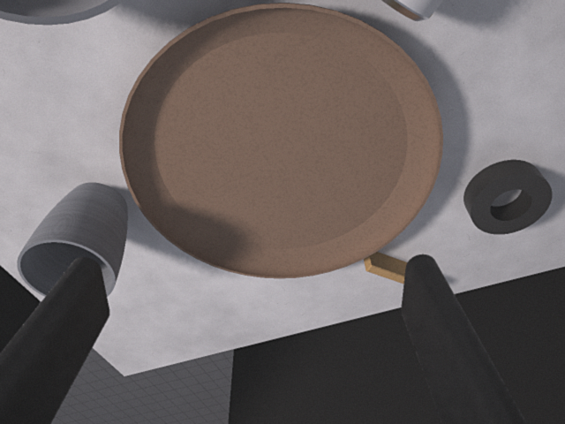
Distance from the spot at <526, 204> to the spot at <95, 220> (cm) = 33.5 centimeters
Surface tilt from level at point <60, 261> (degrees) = 84°
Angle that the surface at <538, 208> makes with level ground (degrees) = 0°
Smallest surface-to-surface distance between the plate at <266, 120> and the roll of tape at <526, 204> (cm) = 3.8 centimeters
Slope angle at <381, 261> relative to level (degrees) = 90°
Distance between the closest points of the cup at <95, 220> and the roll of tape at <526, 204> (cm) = 27.4 centimeters
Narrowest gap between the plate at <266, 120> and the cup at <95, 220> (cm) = 1.4 centimeters
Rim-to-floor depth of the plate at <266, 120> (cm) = 1.5 centimeters
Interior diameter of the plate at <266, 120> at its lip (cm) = 23.1 centimeters
